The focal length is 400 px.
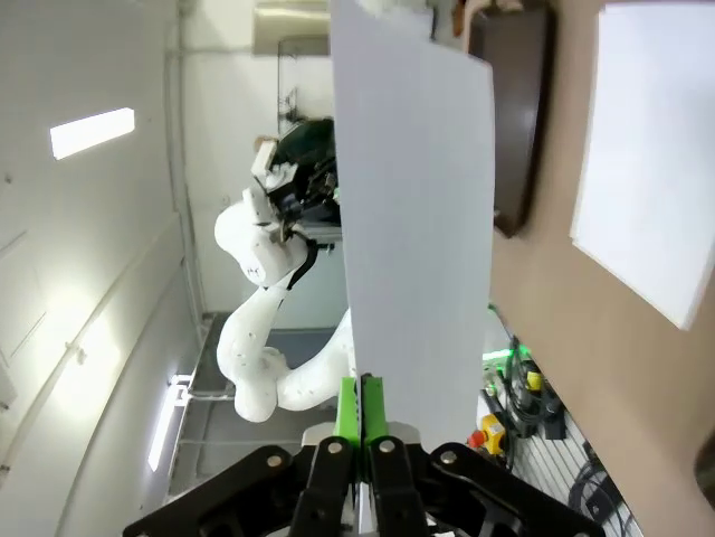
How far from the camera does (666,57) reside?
268 mm

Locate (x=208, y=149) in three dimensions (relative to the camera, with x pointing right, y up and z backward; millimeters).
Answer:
(-1639, 1393, -4013)

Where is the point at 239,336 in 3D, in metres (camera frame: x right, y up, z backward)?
(-0.274, -0.132, -0.888)

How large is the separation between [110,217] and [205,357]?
233.3 cm

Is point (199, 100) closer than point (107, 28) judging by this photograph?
No

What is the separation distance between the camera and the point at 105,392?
2.262m

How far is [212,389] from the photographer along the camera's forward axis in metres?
3.925

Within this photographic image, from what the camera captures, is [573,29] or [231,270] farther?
[231,270]

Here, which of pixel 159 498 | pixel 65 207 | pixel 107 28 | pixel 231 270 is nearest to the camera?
pixel 65 207

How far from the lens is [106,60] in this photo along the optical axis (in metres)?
2.255

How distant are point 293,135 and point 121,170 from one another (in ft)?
4.917

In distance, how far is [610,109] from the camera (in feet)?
1.221

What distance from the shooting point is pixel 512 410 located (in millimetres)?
855

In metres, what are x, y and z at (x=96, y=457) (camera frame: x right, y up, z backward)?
(-1.715, -1.163, -2.049)

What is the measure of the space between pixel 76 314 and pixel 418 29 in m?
3.642

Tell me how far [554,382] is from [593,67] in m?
0.426

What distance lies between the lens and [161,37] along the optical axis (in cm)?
314.9

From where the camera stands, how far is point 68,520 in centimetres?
155.4

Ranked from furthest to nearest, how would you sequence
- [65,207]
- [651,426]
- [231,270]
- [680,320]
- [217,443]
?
[231,270]
[217,443]
[65,207]
[651,426]
[680,320]

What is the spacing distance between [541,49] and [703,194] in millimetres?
347

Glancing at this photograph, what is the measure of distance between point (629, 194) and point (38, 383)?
7.911ft

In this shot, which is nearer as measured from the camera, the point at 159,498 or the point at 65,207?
the point at 65,207

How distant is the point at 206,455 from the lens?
123.22 inches
